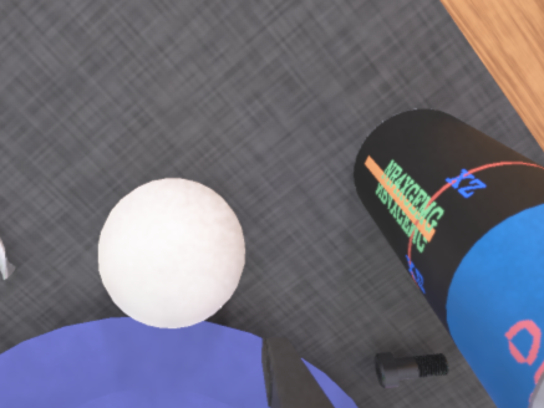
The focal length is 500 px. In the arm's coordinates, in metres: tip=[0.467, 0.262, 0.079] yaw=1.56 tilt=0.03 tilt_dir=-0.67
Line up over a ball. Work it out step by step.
Ball: at (171, 253)
Where the gripper would land: (136, 271)
Offset right in the picture ≈ 0.012 m
Offset up in the picture ≈ 0.006 m
Picture right, in the arm's axes = (cos(yaw), sin(yaw)) = (cos(1.56), sin(1.56)) = (0.011, 1.000)
Picture up, in the arm's axes = (-sin(yaw), cos(yaw)) = (-1.000, 0.011)
Move = offset right · picture right + offset up · picture up = 0.012 · (0.011, 1.000) + 0.006 · (-1.000, 0.011) = (-0.006, 0.012) m
Target = tip + move = (0.467, 0.262) + (-0.006, 0.012) = (0.461, 0.274) m
Distance to move = √((-0.006)² + 0.012²) = 0.013 m
Lined up before moving (within 0.02 m)? 0.013 < 0.02, so yes
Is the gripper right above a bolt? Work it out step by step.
Bolt: at (407, 367)
Where the gripper would land: (136, 271)
Offset right in the picture ≈ 0.118 m
Offset up in the picture ≈ -0.080 m
Picture right, in the arm's axes = (cos(yaw), sin(yaw)) = (cos(1.56), sin(1.56)) = (0.011, 1.000)
Picture up, in the arm's axes = (-sin(yaw), cos(yaw)) = (-1.000, 0.011)
Move = offset right · picture right + offset up · picture up = 0.118 · (0.011, 1.000) + (-0.080) · (-1.000, 0.011) = (0.081, 0.117) m
Target = tip + move = (0.467, 0.262) + (0.081, 0.117) = (0.548, 0.379) m
Distance to move = √(0.081² + 0.117²) = 0.142 m
Lined up (within 0.02 m)? 0.142 ≥ 0.02, so no
